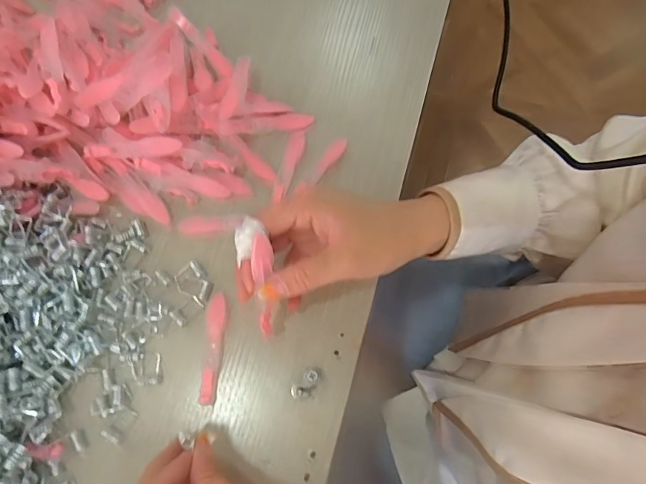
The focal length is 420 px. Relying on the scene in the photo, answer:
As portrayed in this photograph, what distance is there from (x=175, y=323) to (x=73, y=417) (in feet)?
0.298

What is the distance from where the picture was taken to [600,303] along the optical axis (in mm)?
240

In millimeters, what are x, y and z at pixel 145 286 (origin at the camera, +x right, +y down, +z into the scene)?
(-134, 33, 321)

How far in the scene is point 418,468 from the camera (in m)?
0.435

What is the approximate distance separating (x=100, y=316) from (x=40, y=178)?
0.389 feet

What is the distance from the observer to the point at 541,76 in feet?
3.862

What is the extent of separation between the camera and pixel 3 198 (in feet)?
1.027

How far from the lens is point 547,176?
31.6cm

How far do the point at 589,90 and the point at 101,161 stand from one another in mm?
1282

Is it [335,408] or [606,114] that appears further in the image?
[606,114]

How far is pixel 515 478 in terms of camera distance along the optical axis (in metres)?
0.242

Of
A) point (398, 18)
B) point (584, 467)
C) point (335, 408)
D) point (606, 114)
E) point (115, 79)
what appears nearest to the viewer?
point (584, 467)

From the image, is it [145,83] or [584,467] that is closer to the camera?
[584,467]

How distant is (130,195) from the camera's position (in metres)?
0.343

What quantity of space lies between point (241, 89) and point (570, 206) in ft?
0.904

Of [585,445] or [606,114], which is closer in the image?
[585,445]

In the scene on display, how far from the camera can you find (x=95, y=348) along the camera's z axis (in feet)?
0.980

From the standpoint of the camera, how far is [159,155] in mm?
338

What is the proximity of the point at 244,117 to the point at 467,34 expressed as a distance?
1093mm

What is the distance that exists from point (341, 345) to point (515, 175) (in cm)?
18.1

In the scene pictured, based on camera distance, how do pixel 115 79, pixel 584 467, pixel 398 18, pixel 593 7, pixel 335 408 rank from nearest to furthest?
pixel 584 467
pixel 335 408
pixel 115 79
pixel 398 18
pixel 593 7

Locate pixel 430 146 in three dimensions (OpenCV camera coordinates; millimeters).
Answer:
(287, -258, 1140)

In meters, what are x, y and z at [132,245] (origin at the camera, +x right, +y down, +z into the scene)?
(-0.149, 0.003, 0.333)
